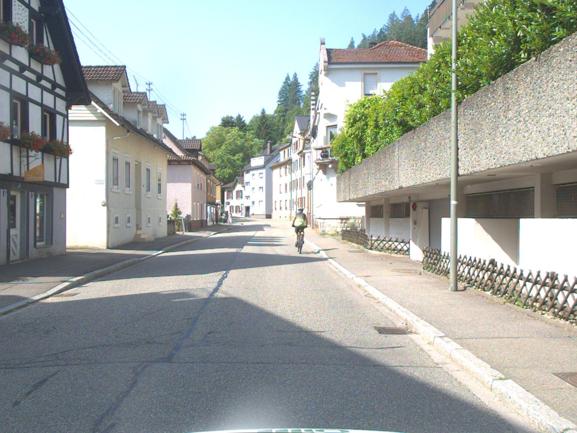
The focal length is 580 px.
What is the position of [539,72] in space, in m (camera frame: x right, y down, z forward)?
(3.35, -1.83, 7.84)

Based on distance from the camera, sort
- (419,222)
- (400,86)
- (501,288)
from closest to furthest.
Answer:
(501,288) → (400,86) → (419,222)

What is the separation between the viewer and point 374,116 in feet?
67.5

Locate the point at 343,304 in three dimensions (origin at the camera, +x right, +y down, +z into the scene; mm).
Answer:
(949, 1452, 10095)

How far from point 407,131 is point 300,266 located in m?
4.83

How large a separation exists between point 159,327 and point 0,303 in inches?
177

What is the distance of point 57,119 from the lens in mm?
19836

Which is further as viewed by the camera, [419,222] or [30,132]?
[419,222]

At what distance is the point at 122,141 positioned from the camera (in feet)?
89.0

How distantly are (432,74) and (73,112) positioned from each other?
1708cm

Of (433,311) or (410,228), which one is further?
(410,228)

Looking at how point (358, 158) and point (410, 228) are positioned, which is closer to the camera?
point (410, 228)

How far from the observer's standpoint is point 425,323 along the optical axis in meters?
8.01

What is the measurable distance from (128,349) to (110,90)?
20877mm

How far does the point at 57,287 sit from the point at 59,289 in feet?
0.92

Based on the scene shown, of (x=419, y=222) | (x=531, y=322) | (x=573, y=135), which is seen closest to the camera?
(x=573, y=135)

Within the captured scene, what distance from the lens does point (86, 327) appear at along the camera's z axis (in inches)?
317

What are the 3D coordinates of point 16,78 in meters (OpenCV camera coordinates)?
(-7.98, -3.86, 16.86)

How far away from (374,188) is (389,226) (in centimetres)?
636

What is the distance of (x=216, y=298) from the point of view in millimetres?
10293

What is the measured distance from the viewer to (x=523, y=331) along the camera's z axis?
7255 mm

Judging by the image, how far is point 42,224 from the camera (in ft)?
63.7

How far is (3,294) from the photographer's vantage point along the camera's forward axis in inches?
456
